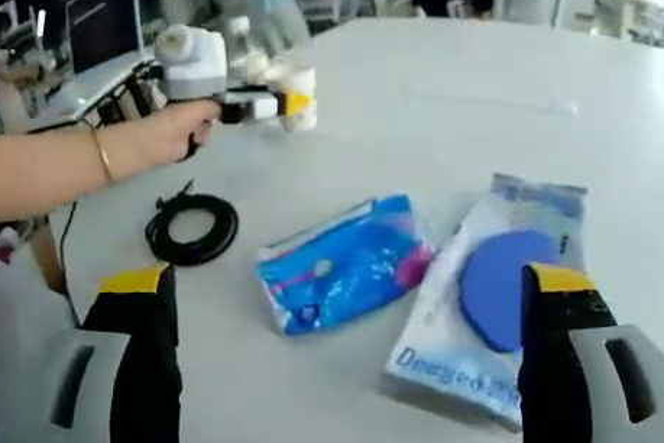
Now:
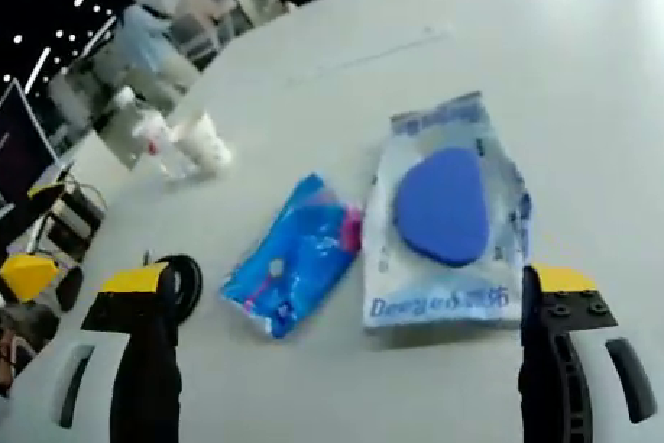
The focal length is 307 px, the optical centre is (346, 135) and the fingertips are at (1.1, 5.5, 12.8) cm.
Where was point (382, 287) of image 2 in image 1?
[419, 339]
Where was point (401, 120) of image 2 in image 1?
[503, 181]
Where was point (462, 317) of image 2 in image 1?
[479, 401]
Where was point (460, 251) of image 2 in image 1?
[506, 338]
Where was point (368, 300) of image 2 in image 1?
[400, 345]
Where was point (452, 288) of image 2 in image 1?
[481, 370]
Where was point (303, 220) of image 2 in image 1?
[372, 235]
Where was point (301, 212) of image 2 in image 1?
[375, 226]
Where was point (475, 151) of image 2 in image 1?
[557, 245]
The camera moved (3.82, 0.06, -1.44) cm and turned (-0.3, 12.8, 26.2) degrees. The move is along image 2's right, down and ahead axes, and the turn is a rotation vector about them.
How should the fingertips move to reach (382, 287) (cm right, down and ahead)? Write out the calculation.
In image 1: (419, 339)
Lens distortion: too large to triangulate
Depth ~ 18.7 cm
Right of the camera ~ 2.5 cm
Down from the camera ~ 10.2 cm
From the fingertips = (right, down, depth) - fingertips = (2.5, 10.2, 18.7) - (1.1, 5.5, 12.8) = (1.4, 4.7, 5.9) cm
Would closing now pinch that exact spot? no
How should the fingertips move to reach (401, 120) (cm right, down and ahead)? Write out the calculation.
In image 1: (503, 181)
Lens distortion: too large to triangulate
Depth ~ 30.8 cm
Right of the camera = (x - centre x) * depth / focal length = (401 - 346) * 30.8 / 307 = 5.5 cm
Down from the camera = (y - centre y) * depth / focal length = (120 - 135) * 30.8 / 307 = -1.5 cm
From the fingertips = (right, down, depth) - fingertips = (5.5, -1.5, 30.8) - (1.1, 5.5, 12.8) = (4.4, -7.0, 18.0) cm
Would closing now pinch that exact spot? no
